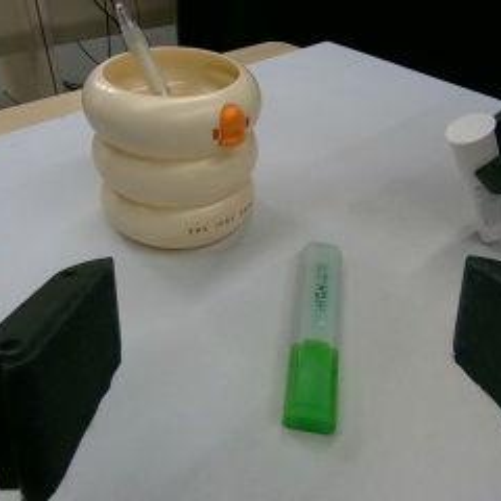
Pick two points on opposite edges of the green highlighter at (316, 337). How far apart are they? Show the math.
True span ≈ 2.4 cm
Edges: (294, 337), (340, 339)
Span in pixels = √((340 - 294)² + (339 - 337)²) = 46 px
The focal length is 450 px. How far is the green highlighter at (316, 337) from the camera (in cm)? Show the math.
Distance from the camera = focal length × true span / span in pixels = 450 × 2.4 / 46 = 23.5 cm
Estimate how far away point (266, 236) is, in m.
0.31
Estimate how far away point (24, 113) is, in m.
0.47
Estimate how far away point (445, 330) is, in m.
0.26
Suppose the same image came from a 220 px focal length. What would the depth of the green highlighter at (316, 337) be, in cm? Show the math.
Distance from the camera = focal length × true span / span in pixels = 220 × 2.4 / 46 = 11.5 cm
